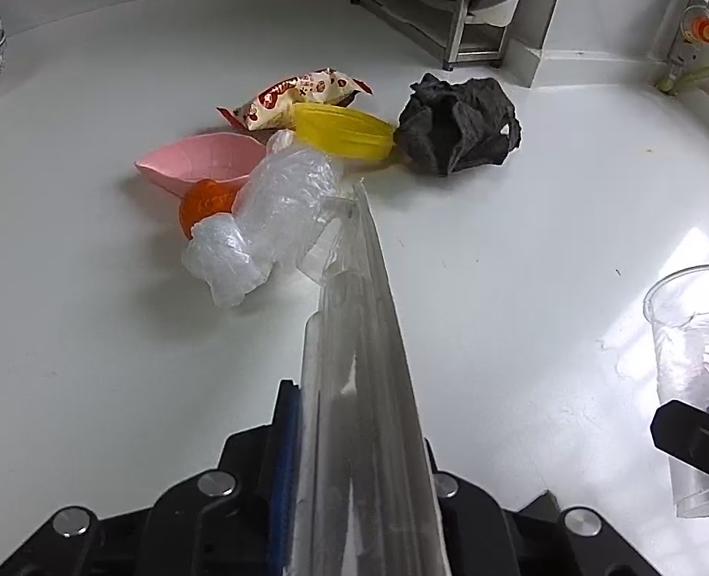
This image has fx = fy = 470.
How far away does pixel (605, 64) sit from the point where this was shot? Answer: Approx. 47.8 cm.
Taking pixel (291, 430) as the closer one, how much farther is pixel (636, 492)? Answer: Approx. 10.5 cm.
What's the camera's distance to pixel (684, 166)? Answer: Approx. 42.0 cm.
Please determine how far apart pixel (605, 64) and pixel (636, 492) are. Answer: Approx. 49.8 cm.
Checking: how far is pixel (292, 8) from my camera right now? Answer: Approx. 52.1 cm.
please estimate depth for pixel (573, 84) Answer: Approx. 48.2 cm.
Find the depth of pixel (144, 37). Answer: Approx. 44.3 cm.
